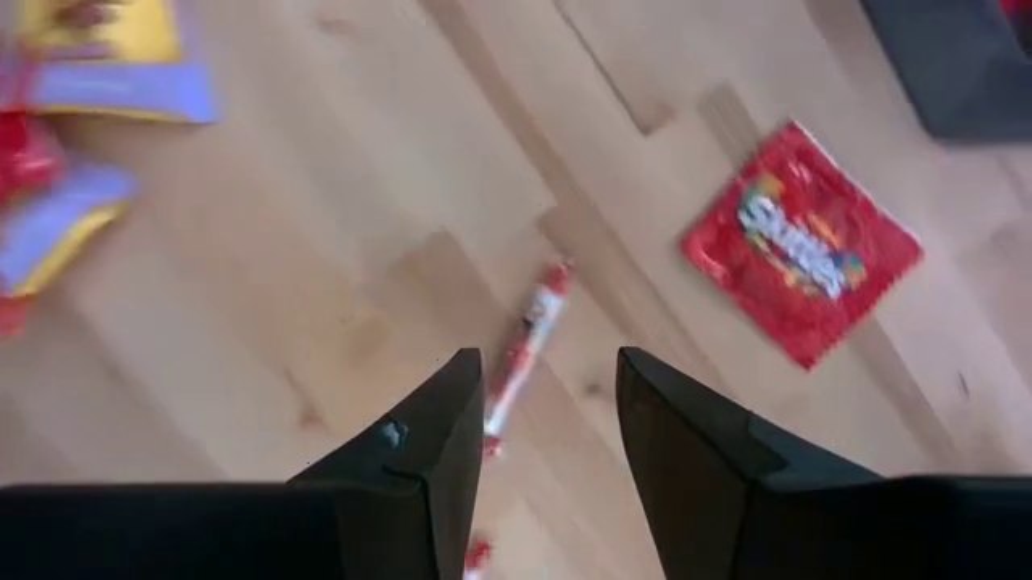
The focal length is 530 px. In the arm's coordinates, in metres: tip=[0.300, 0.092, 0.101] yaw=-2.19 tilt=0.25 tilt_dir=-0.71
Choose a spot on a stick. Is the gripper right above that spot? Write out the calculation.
Stick: pixel (524, 352)
Where the gripper would land: (533, 301)
Gap right in the picture: about -0.003 m
Gap up in the picture: about -0.022 m
Picture right, in the arm's axes = (cos(yaw), sin(yaw)) = (cos(-2.19), sin(-2.19)) = (-0.580, -0.814)
Picture up, in the arm's axes = (-sin(yaw), cos(yaw)) = (0.814, -0.580)
Move = gap right * picture right + gap up * picture up = -0.003 * (-0.580, -0.814) + (-0.022) * (0.814, -0.580) = (-0.016, 0.015) m
Target = tip + move = (0.300, 0.092) + (-0.016, 0.015) = (0.284, 0.107) m
Length of the move = sqrt((-0.016)^2 + 0.015^2) = 0.022 m
Lined up (within 0.02 m)? 0.022 >= 0.02, so no
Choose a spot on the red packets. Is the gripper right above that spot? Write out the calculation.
Red packets: pixel (802, 244)
Where the gripper would land: (533, 301)
Gap right in the picture: about 0.116 m
Gap up in the picture: about 0.024 m
Picture right, in the arm's axes = (cos(yaw), sin(yaw)) = (cos(-2.19), sin(-2.19)) = (-0.580, -0.814)
Picture up, in the arm's axes = (-sin(yaw), cos(yaw)) = (0.814, -0.580)
Move = gap right * picture right + gap up * picture up = 0.116 * (-0.580, -0.814) + 0.024 * (0.814, -0.580) = (-0.048, -0.108) m
Target = tip + move = (0.300, 0.092) + (-0.048, -0.108) = (0.252, -0.016) m
Length of the move = sqrt((-0.048)^2 + (-0.108)^2) = 0.118 m
Lined up (within 0.02 m)? 0.118 >= 0.02, so no
